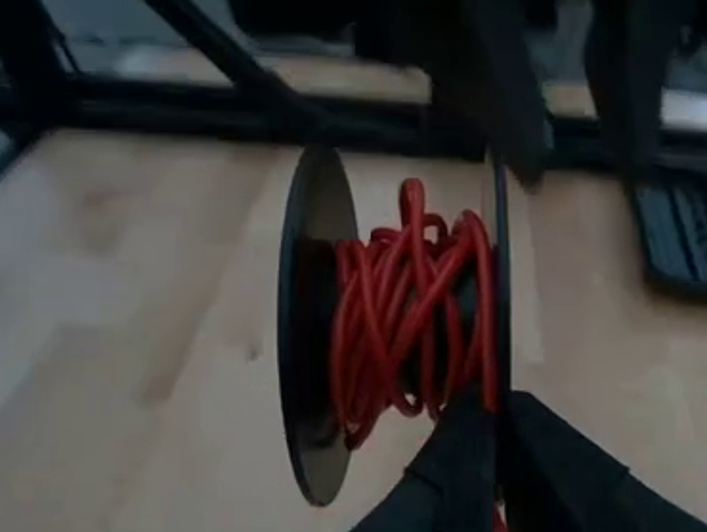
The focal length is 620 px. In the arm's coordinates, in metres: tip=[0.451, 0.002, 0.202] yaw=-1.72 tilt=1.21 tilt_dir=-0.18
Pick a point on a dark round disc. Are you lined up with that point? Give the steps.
Dark round disc: pixel (323, 460)
Going straight down, the gripper lands at: (498, 416)
Offset right in the image ≈ -0.032 m
Offset up in the image ≈ 0.006 m (as if seen from straight overhead; perspective puts the point's pixel below the landing spot)
Image right, in the arm's axes = (cos(yaw), sin(yaw)) = (cos(-1.72), sin(-1.72)) = (-0.149, -0.989)
Image up, in the arm's axes = (-sin(yaw), cos(yaw)) = (0.989, -0.149)
Move = offset right × image right + offset up × image up = -0.032 × (-0.149, -0.989) + 0.006 × (0.989, -0.149) = (0.011, 0.031) m
Goal = tip + move = (0.451, 0.002) + (0.011, 0.031) = (0.462, 0.033) m
Length of the move = √(0.011² + 0.031²) = 0.033 m
Lined up (within 0.02 m)? 0.033 ≥ 0.02, so no
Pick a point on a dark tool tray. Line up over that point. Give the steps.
Dark tool tray: pixel (702, 257)
Going straight down, the gripper lands at: (498, 416)
Offset right in the image ≈ 0.196 m
Offset up in the image ≈ 0.302 m
Image right, in the arm's axes = (cos(yaw), sin(yaw)) = (cos(-1.72), sin(-1.72)) = (-0.149, -0.989)
Image up, in the arm's axes = (-sin(yaw), cos(yaw)) = (0.989, -0.149)
Move = offset right × image right + offset up × image up = 0.196 × (-0.149, -0.989) + 0.302 × (0.989, -0.149) = (0.269, -0.239) m
Goal = tip + move = (0.451, 0.002) + (0.269, -0.239) = (0.720, -0.237) m
Length of the move = √(0.269² + (-0.239)²) = 0.360 m
Lined up already (within 0.02 m)? 0.360 ≥ 0.02, so no
